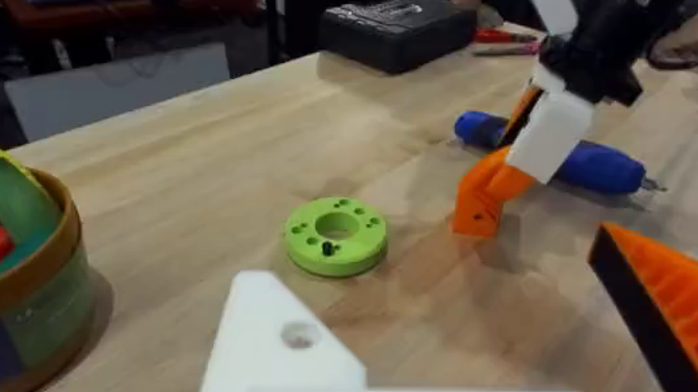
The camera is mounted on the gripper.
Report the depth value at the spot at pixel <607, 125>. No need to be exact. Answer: 64 centimeters.
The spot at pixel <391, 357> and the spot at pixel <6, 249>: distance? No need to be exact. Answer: 27 centimeters.
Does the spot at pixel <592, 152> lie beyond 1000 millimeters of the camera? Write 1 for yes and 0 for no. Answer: 0
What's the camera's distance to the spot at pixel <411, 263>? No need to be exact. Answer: 41 centimeters.
